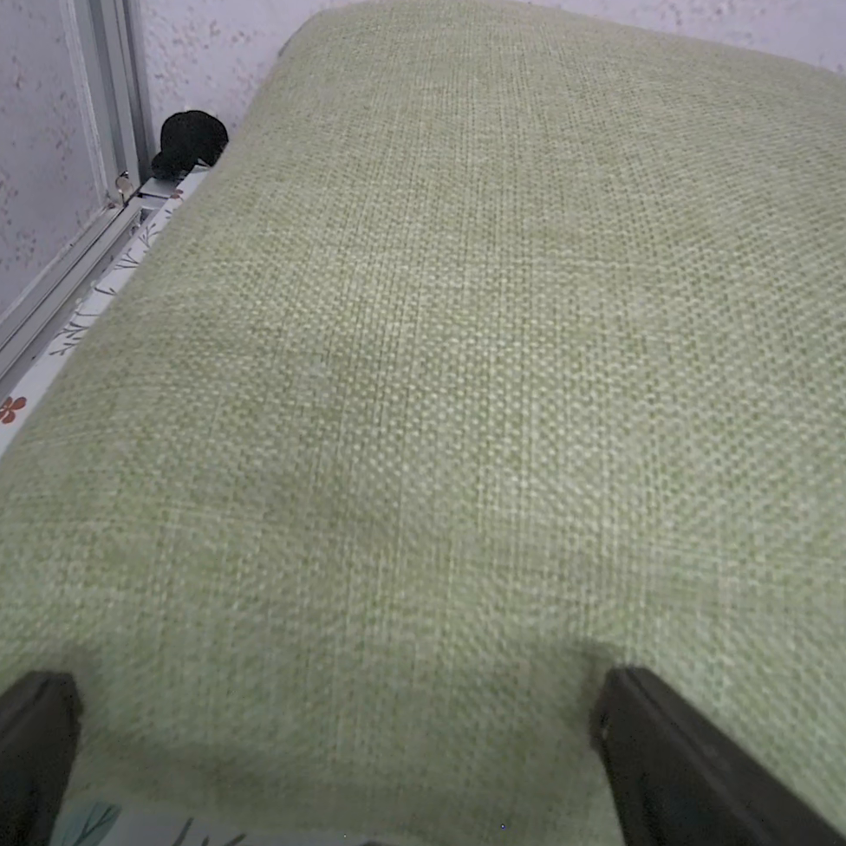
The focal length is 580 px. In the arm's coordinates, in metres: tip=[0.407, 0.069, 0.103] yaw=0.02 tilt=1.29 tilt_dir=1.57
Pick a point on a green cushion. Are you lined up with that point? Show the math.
Green cushion: at (603, 348)
Going straight down, the gripper lands at: (353, 699)
Offset right in the picture ≈ 0.048 m
Offset up in the picture ≈ 0.053 m
Picture right, in the arm's axes = (cos(yaw), sin(yaw)) = (cos(0.02), sin(0.02)) = (1.000, 0.020)
Picture up, in the arm's axes = (-sin(yaw), cos(yaw)) = (-0.020, 1.000)
Move = offset right × picture right + offset up × picture up = 0.048 × (1.000, 0.020) + 0.053 × (-0.020, 1.000) = (0.047, 0.054) m
Goal = tip + move = (0.407, 0.069) + (0.047, 0.054) = (0.454, 0.123) m
Distance to move = √(0.047² + 0.054²) = 0.072 m
Lined up (within 0.02 m)? 0.072 ≥ 0.02, so no
